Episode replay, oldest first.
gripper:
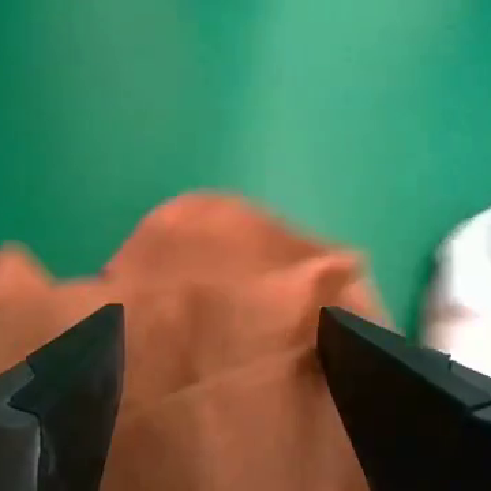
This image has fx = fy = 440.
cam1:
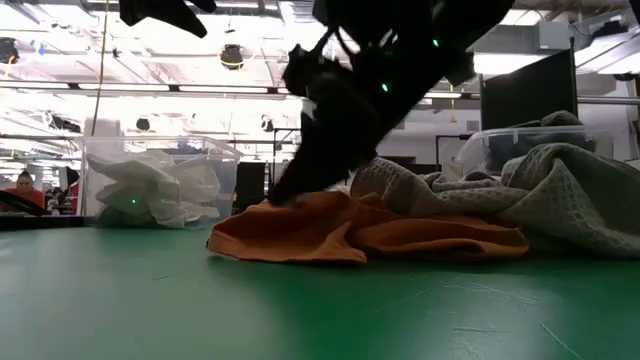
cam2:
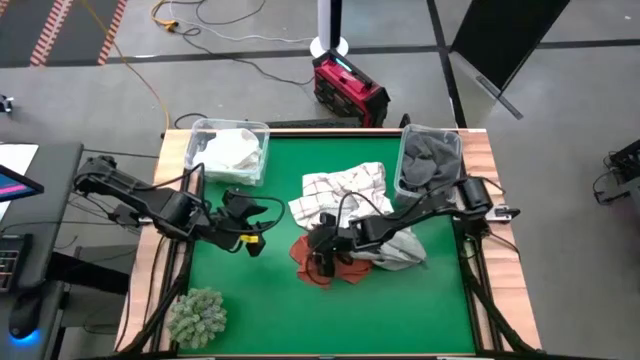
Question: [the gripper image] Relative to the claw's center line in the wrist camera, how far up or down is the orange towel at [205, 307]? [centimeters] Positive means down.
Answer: -0.1

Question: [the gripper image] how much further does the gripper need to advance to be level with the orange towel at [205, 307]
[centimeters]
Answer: 0.6

